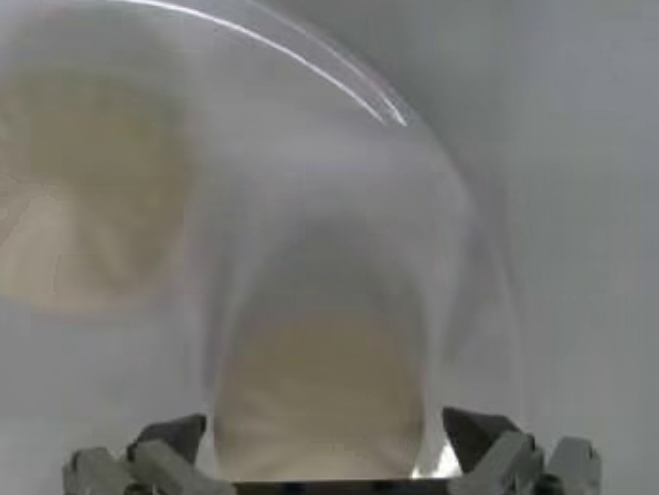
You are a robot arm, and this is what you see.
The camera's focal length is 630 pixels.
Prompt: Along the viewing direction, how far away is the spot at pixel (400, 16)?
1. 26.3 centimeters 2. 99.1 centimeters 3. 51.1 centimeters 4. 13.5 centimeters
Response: 1. 26.3 centimeters

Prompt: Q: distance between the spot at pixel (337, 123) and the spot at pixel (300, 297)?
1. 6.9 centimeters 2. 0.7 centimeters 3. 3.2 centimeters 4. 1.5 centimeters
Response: 1. 6.9 centimeters

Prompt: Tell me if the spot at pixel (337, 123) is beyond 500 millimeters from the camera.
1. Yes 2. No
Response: 2. No

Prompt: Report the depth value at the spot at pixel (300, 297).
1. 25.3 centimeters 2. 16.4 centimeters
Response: 1. 25.3 centimeters

